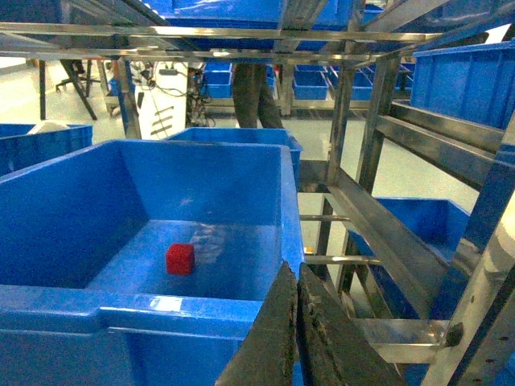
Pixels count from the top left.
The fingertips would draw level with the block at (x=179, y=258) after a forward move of 30 centimeters.
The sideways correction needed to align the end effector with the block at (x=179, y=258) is 14 centimeters left.
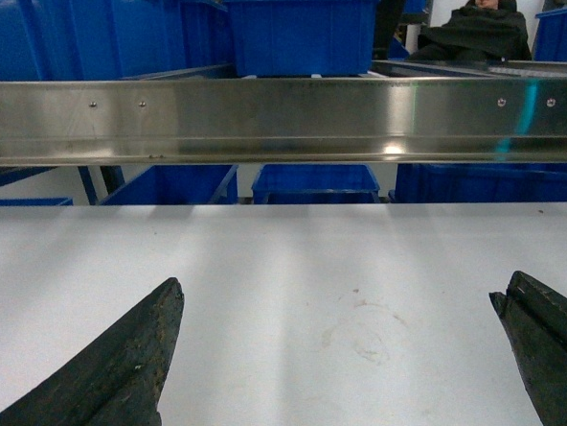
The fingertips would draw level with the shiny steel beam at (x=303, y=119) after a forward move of 36 centimeters.
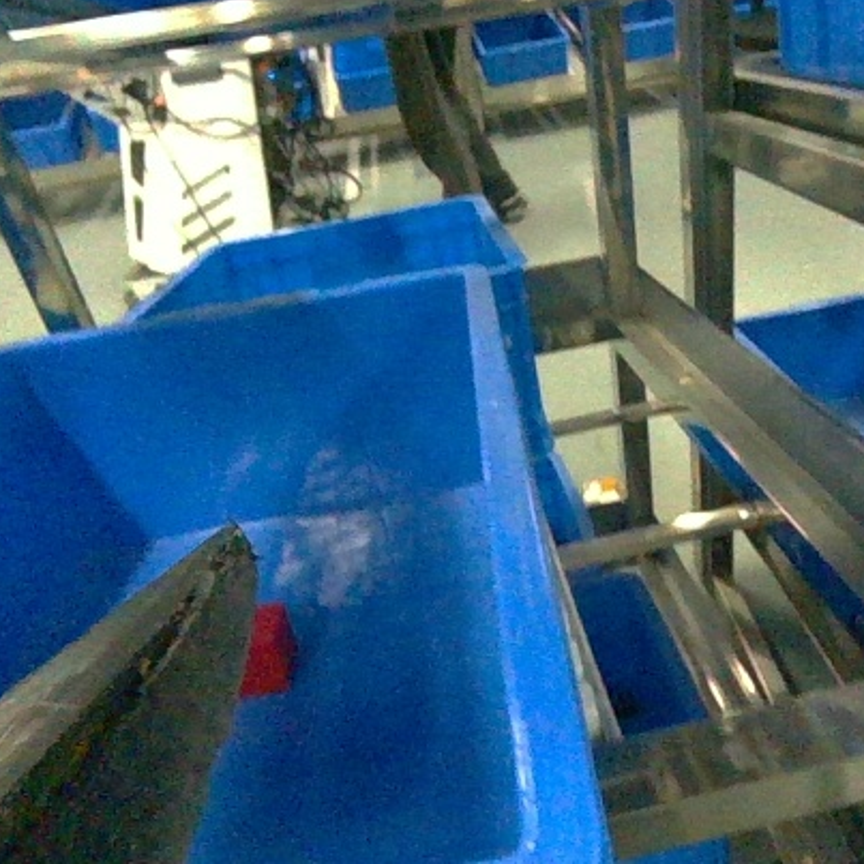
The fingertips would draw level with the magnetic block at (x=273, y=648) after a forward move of 25 centimeters.
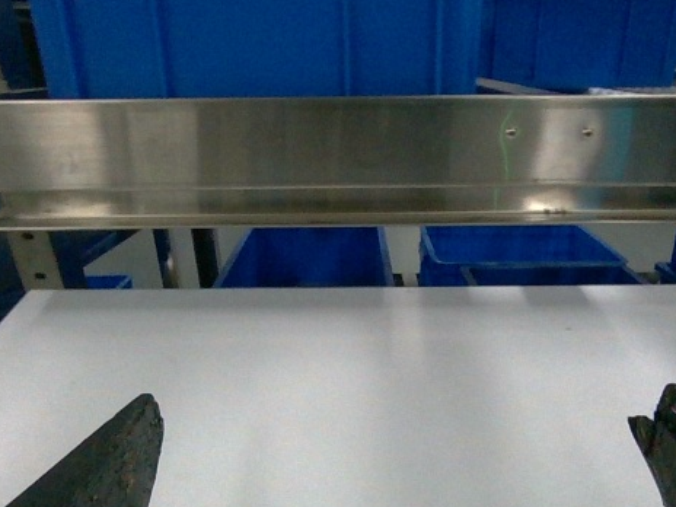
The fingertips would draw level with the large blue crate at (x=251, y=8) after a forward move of 38 centimeters.
